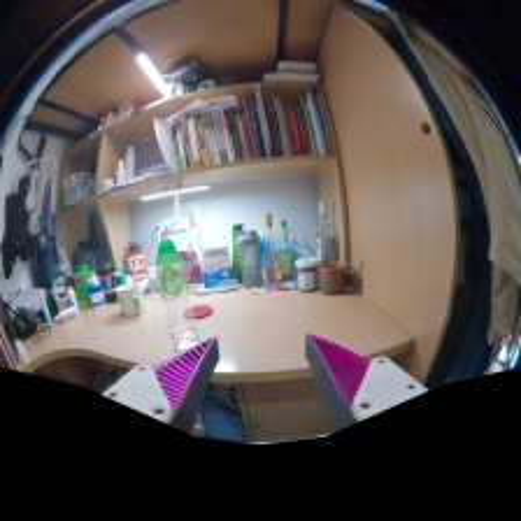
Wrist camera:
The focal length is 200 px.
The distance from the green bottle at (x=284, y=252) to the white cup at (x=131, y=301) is 581 millimetres.
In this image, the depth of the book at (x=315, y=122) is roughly 598 millimetres.
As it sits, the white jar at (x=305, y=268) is 103 millimetres tall.
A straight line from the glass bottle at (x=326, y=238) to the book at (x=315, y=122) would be 444 millimetres long.
